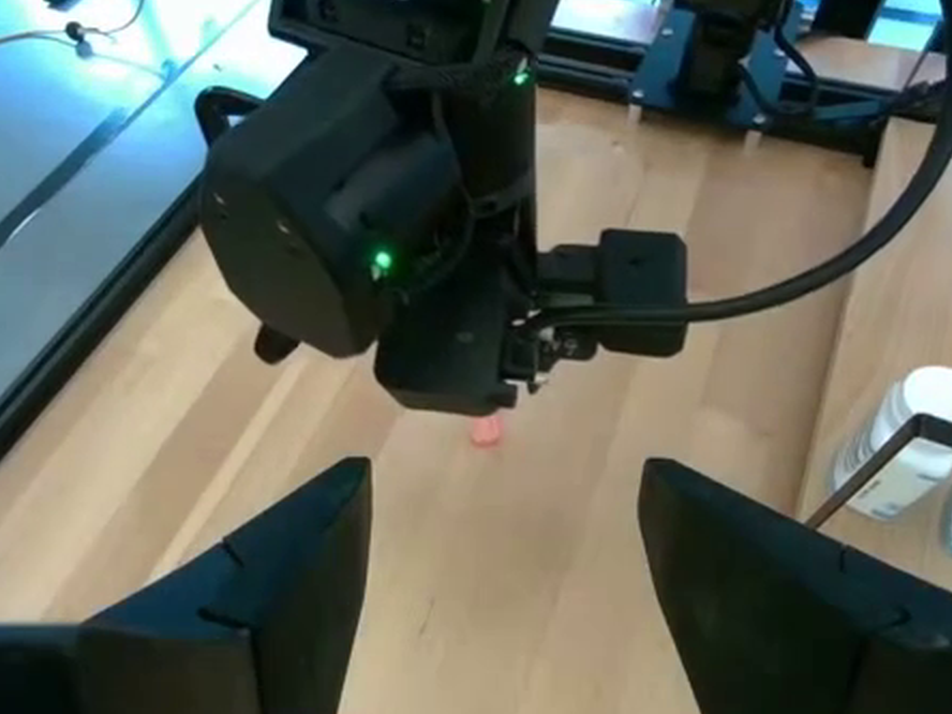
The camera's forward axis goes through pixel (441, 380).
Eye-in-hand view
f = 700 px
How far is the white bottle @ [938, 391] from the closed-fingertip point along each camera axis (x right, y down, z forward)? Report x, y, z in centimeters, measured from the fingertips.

22.4, -1.4, 21.5

